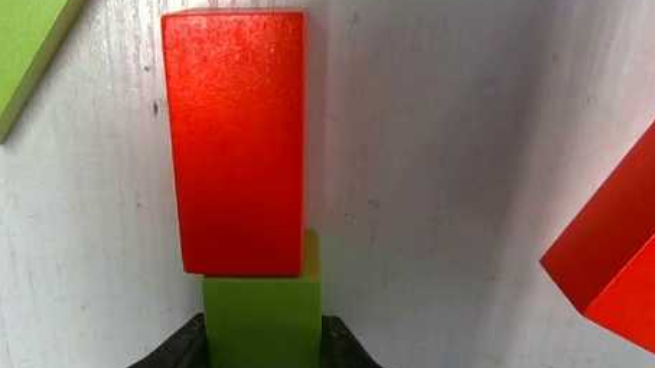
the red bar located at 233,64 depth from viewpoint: 9.7 cm
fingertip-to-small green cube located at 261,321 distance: 2.8 cm
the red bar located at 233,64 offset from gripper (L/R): 0.4 cm to the left
